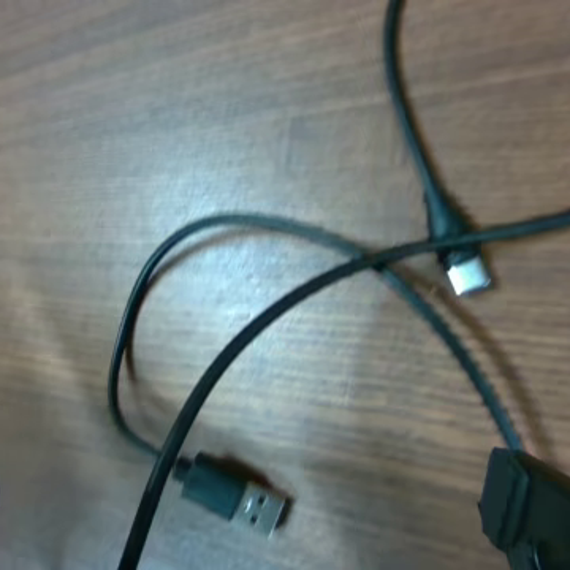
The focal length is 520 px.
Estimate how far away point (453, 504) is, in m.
0.129
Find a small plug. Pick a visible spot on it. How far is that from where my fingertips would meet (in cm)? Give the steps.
Where the fingertips would meet: at (247, 472), depth ≈ 9.5 cm
Small plug: at (230, 491), depth ≈ 15.0 cm
Forward = object depth - fingertip depth = 15.0 - 9.5 = 5.5 cm
Right of the fingertips ≈ -0.5 cm
Down from the fingertips ≈ 2.6 cm
Total distance = √(forward² + right² + down²) = √(5.5² + (-0.5)² + 2.6²) = 6.1 cm
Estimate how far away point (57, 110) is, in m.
0.218
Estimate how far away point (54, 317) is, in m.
0.204
